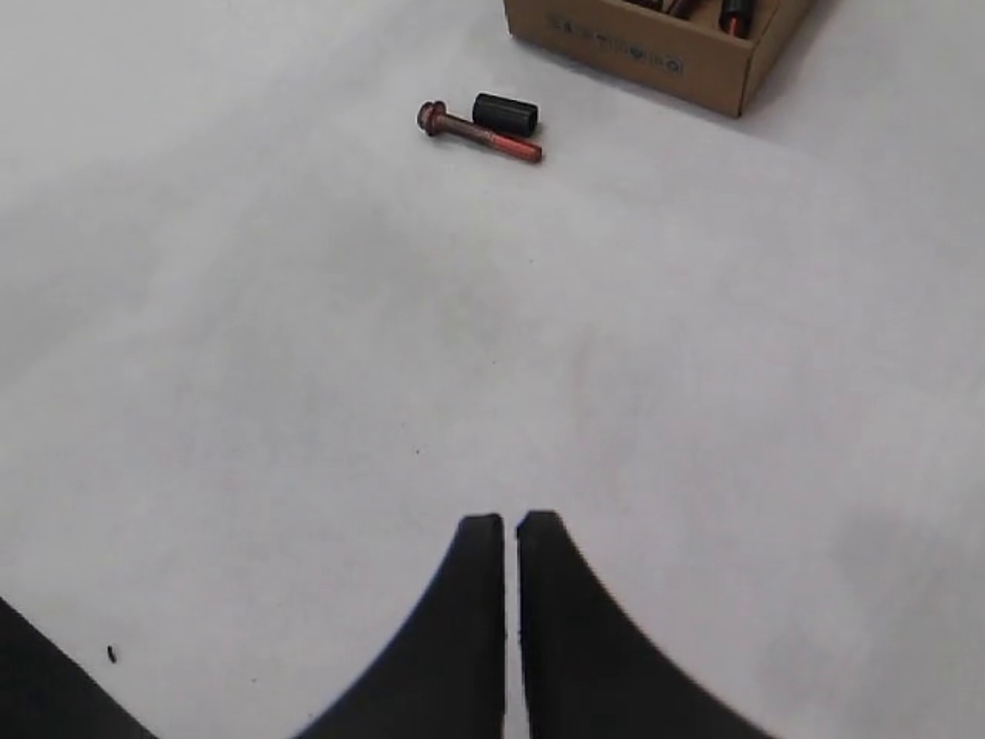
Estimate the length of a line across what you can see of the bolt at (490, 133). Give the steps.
Real span ≈ 7.4 cm
Edge pixels: (417, 114), (539, 146)
Span in the image = √((539 - 417)² + (146 - 114)²) = 126 px
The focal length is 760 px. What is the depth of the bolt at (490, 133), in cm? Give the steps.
Depth = focal length · real span / span in the image = 760 · 7.4 / 126 = 44.6 cm
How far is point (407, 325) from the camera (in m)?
0.395
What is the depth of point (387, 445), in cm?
36.8
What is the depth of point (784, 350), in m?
0.358
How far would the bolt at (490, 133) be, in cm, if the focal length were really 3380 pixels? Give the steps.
Depth = focal length · real span / span in the image = 3380 · 7.4 / 126 = 198.5 cm
